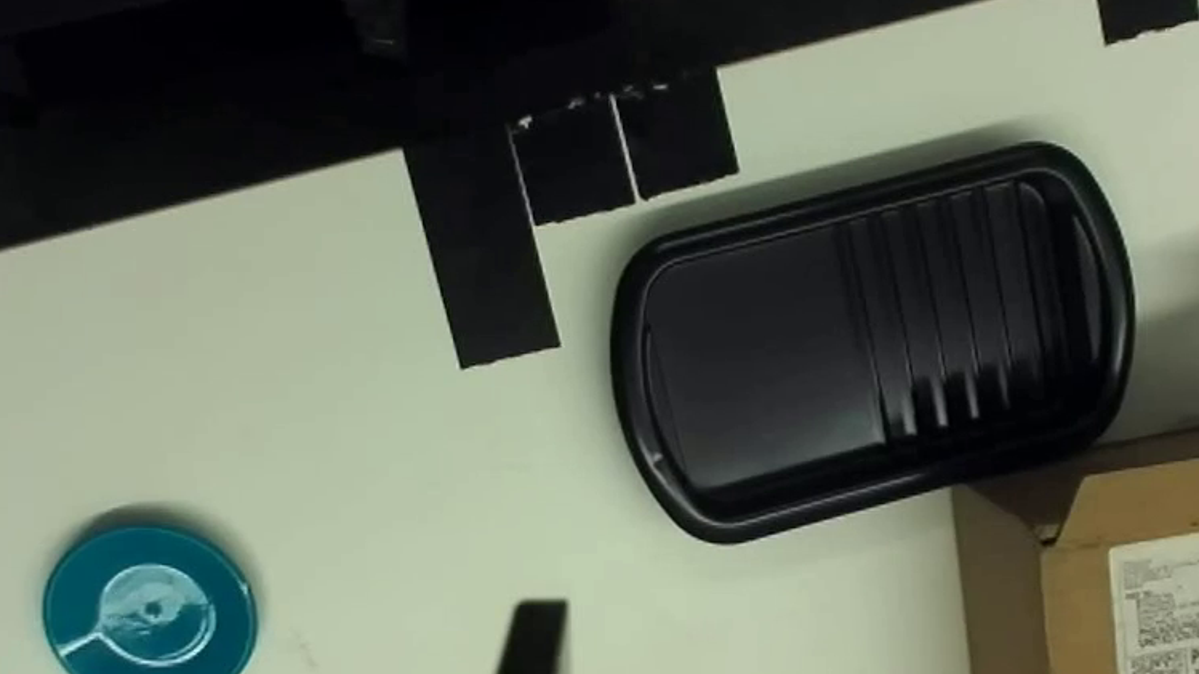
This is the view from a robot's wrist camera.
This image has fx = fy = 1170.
The black tray: how wide? About 6.1 in
Can you estimate how long the black tray is? About 10.2 in
